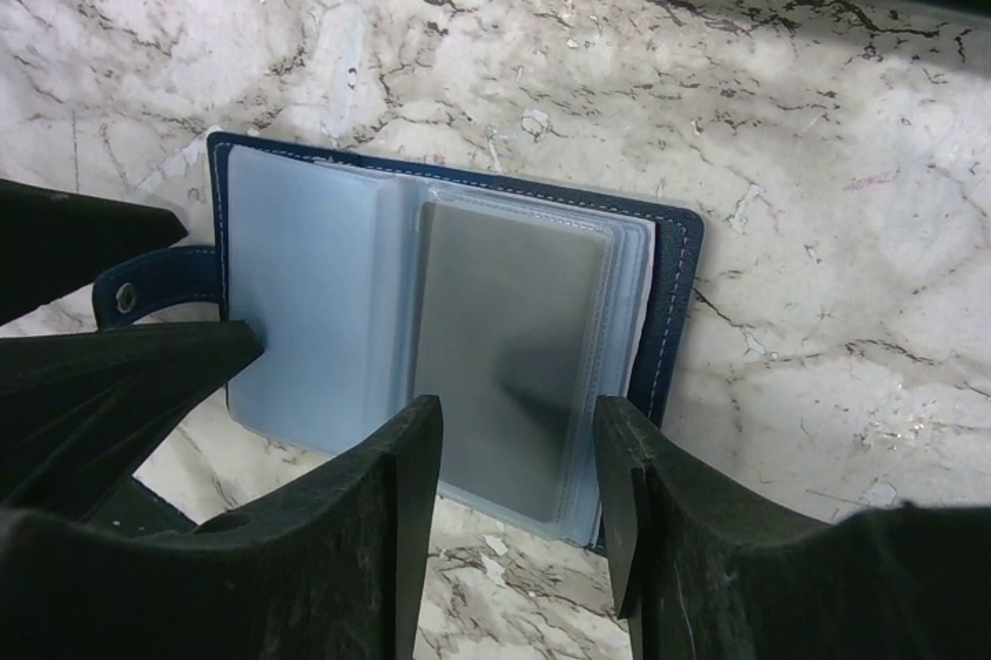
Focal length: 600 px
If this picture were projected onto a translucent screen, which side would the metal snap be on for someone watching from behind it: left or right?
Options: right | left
right
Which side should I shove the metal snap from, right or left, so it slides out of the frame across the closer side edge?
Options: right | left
right
